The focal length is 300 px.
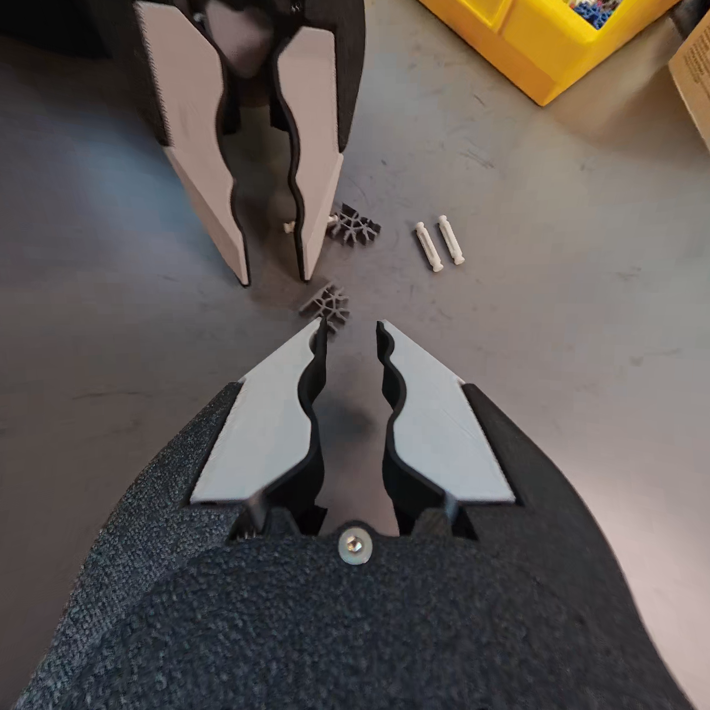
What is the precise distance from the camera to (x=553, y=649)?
0.135 feet

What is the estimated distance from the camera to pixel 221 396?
0.295ft

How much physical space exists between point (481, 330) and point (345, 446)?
0.11 metres

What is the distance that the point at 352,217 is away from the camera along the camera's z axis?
0.611 ft

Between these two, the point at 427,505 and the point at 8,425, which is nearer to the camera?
the point at 427,505

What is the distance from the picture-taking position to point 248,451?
7.3 cm

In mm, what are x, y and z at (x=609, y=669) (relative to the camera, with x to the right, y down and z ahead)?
(34, 42, 39)

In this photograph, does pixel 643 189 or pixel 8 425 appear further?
pixel 643 189

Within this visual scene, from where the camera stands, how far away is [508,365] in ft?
0.59

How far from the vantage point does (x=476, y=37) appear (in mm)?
232

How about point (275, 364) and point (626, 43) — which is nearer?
point (275, 364)

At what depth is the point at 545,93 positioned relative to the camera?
0.22 m

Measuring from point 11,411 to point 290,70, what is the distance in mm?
199

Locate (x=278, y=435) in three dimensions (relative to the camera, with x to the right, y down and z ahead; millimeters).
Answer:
(-20, 21, 77)

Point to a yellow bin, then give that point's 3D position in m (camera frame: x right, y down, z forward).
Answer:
[538,57], at (0.127, -0.205, 0.206)

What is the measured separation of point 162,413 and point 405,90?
0.28 metres

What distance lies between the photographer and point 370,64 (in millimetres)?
226

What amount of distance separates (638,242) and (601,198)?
4.2 cm

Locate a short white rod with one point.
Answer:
[289, 226]
